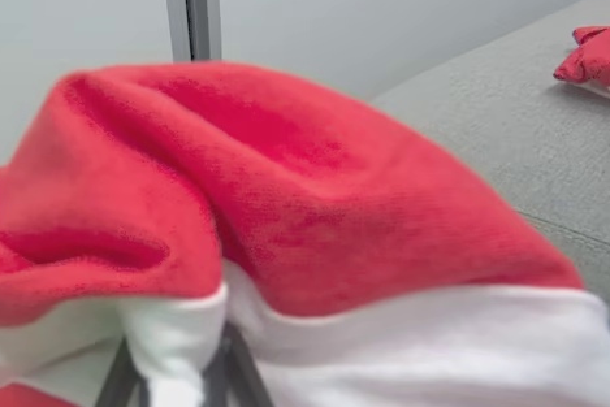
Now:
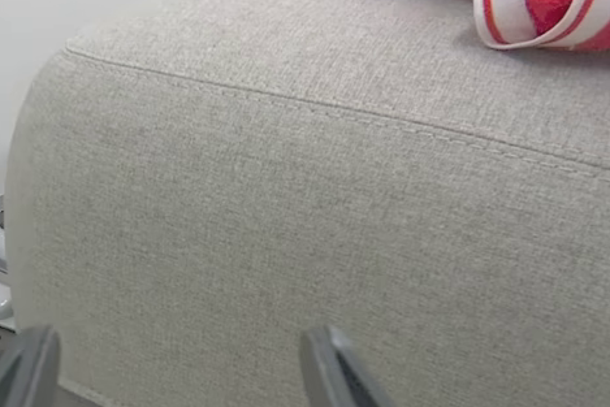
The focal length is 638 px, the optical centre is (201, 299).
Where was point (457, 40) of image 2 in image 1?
out of view
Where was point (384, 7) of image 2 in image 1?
[579, 127]
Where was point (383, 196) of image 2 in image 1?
hidden
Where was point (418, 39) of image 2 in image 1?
[594, 163]
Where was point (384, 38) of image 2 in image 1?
[568, 159]
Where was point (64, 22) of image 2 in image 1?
[339, 65]
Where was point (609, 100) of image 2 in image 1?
out of view
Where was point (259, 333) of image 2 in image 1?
hidden
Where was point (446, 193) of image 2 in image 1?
[586, 283]
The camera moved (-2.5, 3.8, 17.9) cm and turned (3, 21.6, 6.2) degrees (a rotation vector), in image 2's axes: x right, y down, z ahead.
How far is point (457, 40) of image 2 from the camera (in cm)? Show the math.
In image 1: out of view, so can't triangulate
Depth by eye: about 29.2 cm
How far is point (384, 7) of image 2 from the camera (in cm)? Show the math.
In image 1: (579, 127)
Lens distortion: small
Without the rotation = (579, 127) rotated by (-3, -21.6, -6.2) degrees = (285, 159)
Disparity in y = 159 - 7 = 152 px
Pixels from centre = 159 - 299 = -140 px
Depth = (focal length * move down - pixels from centre * move ahead) / disparity = (638 * 3.8 - (-140) * 17.9) / 152 = (2424.4 - (-2506)) / 152 = 4930.4 / 152 = 32.4 cm
